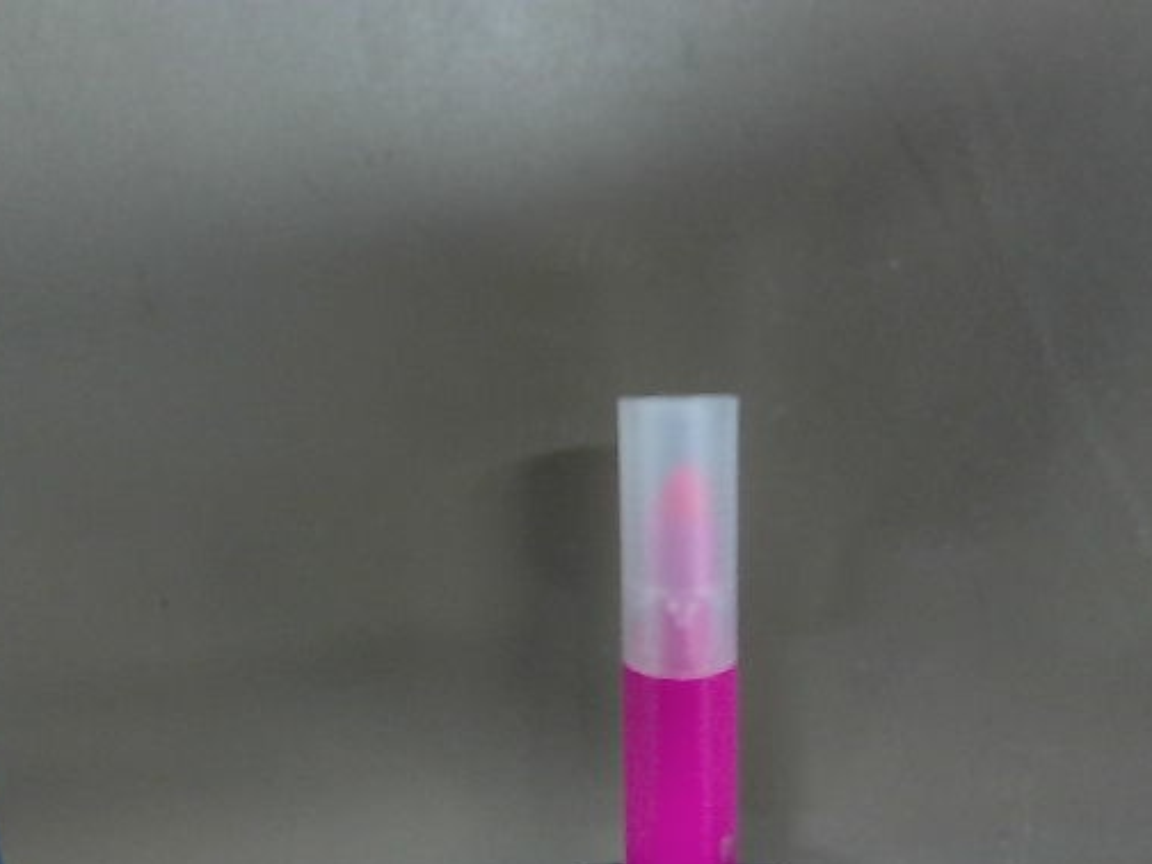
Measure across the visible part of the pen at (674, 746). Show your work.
Real size ≈ 1.4 cm
Opposite edges: (625, 746), (734, 746)
Size in pixels = 734 - 625 = 109 px
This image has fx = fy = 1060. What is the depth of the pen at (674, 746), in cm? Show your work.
Depth = focal length * real size / size in pixels = 1060 * 1.4 / 109 = 13.6 cm
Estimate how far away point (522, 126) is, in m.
0.155
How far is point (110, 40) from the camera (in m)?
0.162
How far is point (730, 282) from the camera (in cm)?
15.5
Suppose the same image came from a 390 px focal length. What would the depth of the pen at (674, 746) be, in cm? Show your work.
Depth = focal length * real size / size in pixels = 390 * 1.4 / 109 = 5.0 cm
